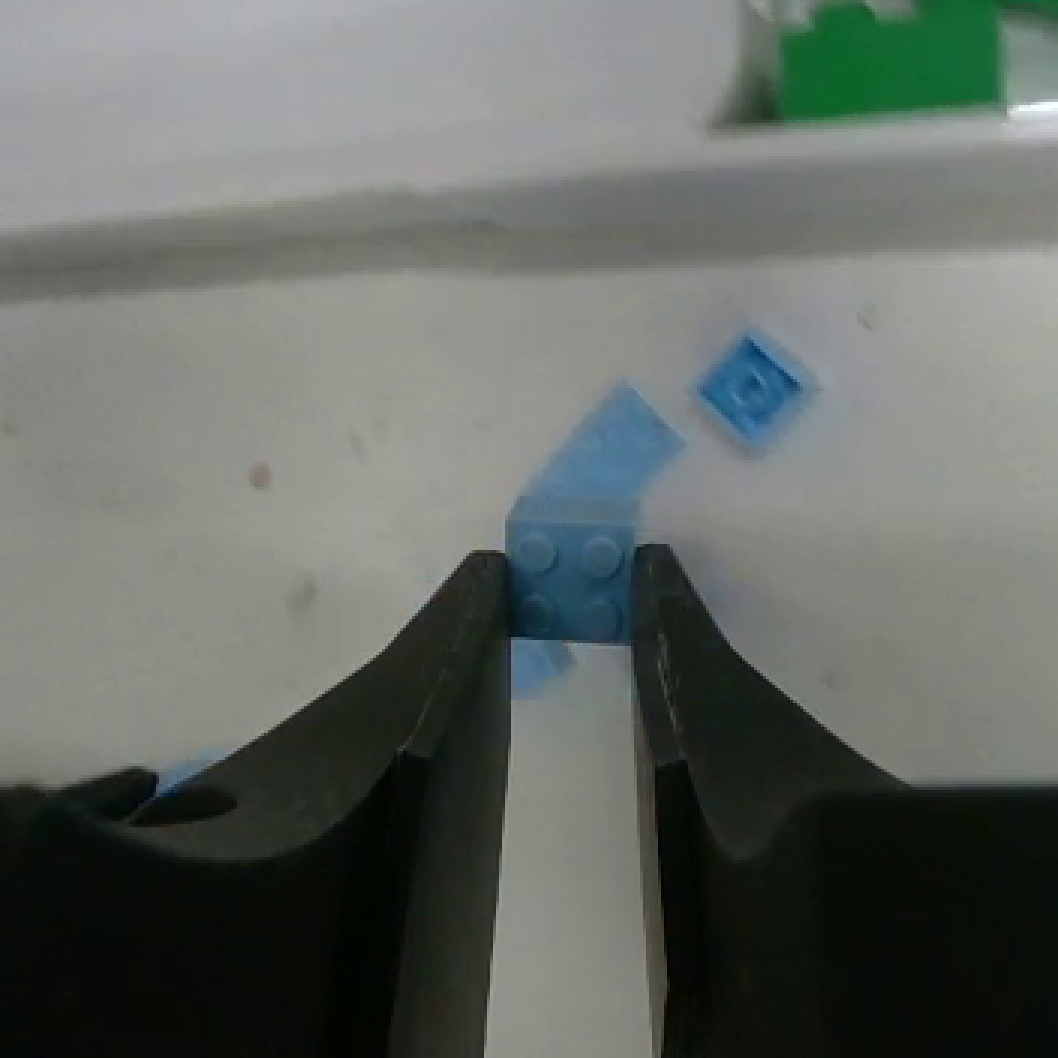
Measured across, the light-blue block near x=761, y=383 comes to 1.6 cm.
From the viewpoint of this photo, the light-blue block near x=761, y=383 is 20.4 cm away.
